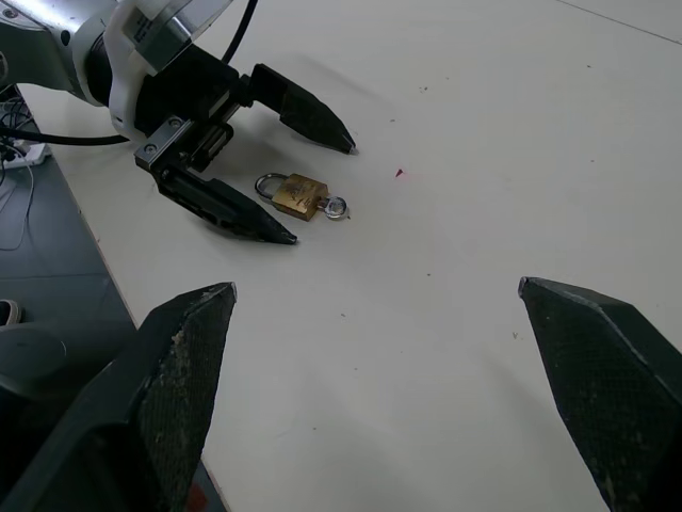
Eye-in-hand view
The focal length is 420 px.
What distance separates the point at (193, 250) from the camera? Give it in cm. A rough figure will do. 23 cm.
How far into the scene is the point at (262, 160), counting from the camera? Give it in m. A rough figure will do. 0.26 m.
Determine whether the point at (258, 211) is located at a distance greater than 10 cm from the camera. Yes.
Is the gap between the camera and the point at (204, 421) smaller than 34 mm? No.
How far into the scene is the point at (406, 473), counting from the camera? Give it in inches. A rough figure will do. 6 in.
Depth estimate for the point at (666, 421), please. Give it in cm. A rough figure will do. 6 cm.
